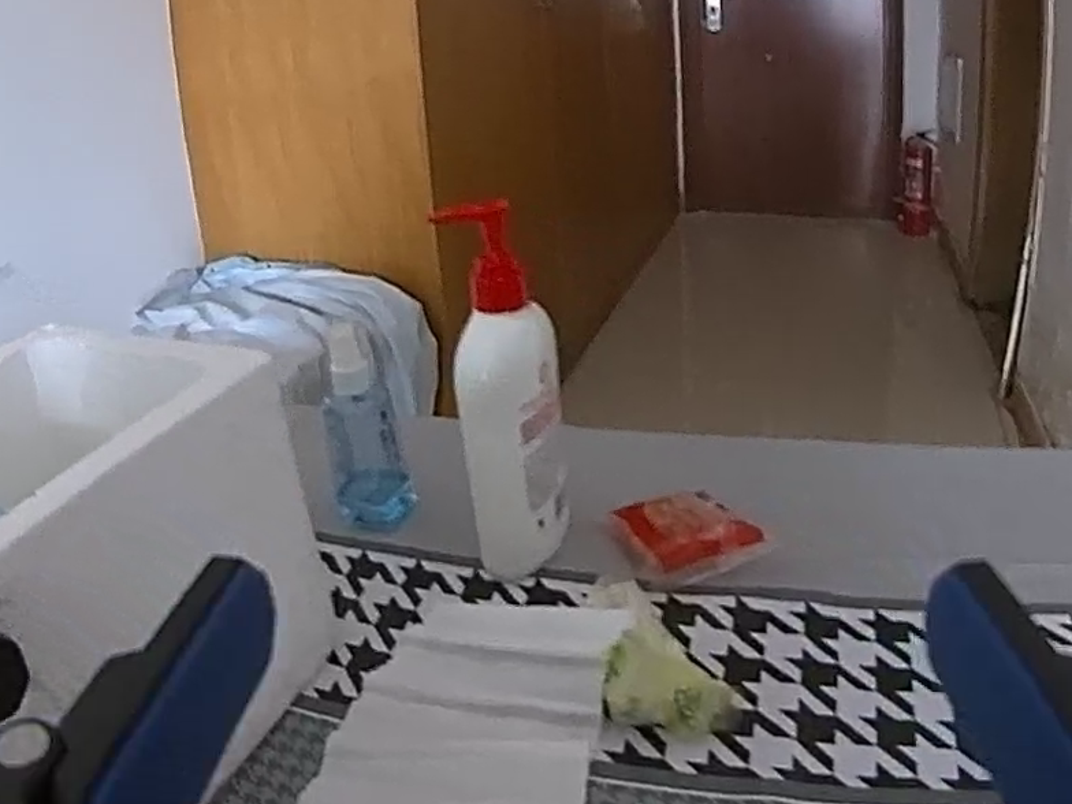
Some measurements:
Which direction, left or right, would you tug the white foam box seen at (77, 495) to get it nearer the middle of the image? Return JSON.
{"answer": "right"}
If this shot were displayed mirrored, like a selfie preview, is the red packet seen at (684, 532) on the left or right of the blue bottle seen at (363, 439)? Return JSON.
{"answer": "left"}
